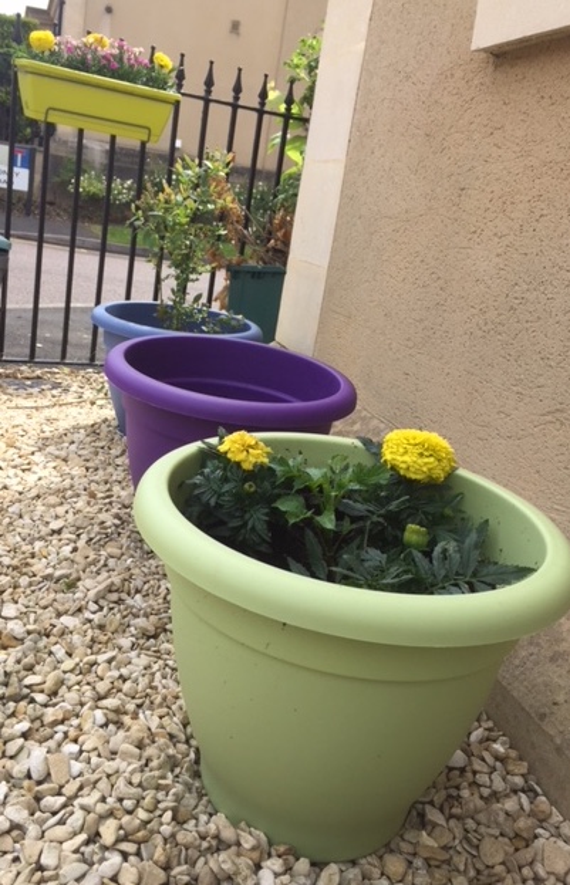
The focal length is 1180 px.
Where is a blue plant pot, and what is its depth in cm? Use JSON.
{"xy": [142, 327], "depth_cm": 228.3}
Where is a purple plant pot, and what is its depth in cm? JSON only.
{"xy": [219, 391], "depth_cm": 213.9}
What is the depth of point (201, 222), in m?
2.477
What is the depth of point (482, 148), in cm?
184.0
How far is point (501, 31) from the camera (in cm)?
176.1
